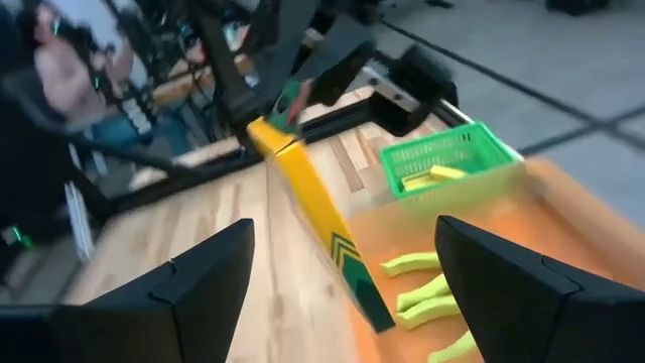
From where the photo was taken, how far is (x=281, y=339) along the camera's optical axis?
373 millimetres

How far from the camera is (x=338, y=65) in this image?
7.46 inches

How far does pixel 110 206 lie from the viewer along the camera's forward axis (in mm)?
717

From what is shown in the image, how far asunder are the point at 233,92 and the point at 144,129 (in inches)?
59.15

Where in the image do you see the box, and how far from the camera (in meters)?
[320,232], 0.129 meters

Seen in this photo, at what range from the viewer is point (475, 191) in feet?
1.299

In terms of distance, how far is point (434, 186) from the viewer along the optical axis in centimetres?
39.4

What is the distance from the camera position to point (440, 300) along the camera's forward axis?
12.93 inches

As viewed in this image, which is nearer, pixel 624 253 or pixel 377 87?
pixel 377 87

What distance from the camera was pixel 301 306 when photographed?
0.396m

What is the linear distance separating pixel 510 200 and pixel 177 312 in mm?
429

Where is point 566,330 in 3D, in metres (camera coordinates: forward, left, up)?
(0.062, -0.046, -0.028)

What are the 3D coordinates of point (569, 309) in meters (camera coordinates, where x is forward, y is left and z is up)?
(0.061, -0.046, -0.024)

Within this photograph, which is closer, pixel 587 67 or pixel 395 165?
pixel 395 165

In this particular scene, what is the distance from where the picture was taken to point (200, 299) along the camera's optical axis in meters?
0.069

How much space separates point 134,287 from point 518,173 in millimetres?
419

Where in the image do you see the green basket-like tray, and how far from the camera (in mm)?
(443,154), 492 mm

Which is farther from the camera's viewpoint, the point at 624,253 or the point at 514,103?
the point at 514,103

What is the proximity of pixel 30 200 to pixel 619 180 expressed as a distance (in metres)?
1.978
